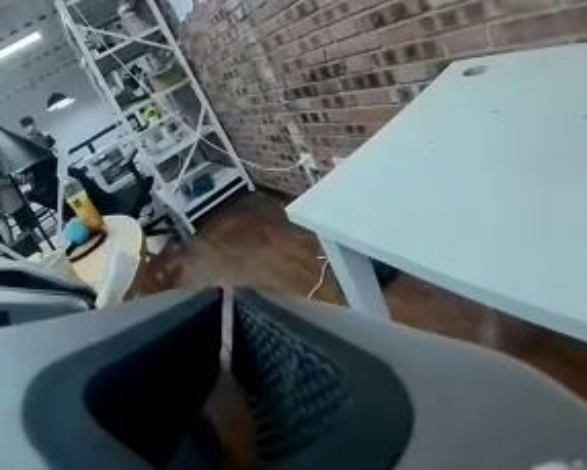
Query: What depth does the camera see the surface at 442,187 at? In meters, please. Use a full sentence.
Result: The z-distance from the camera to the surface at 442,187 is 0.384 m.
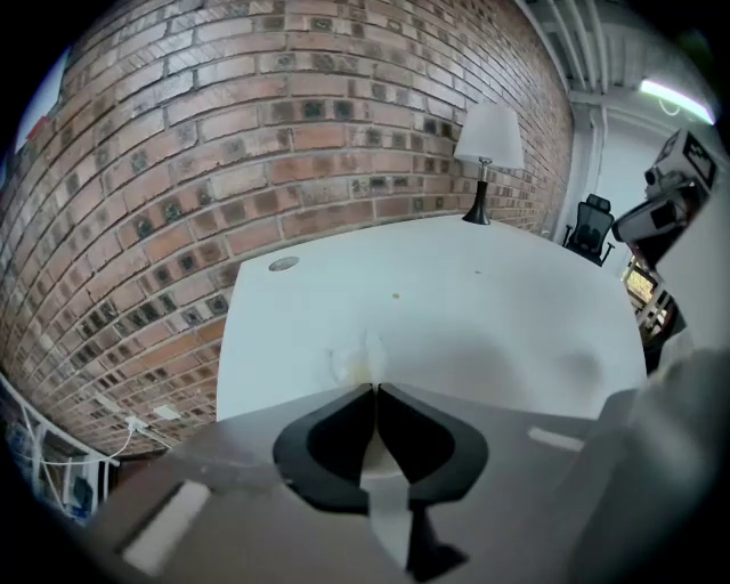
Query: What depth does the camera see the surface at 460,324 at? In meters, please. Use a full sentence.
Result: The z-distance from the camera to the surface at 460,324 is 0.162 m.
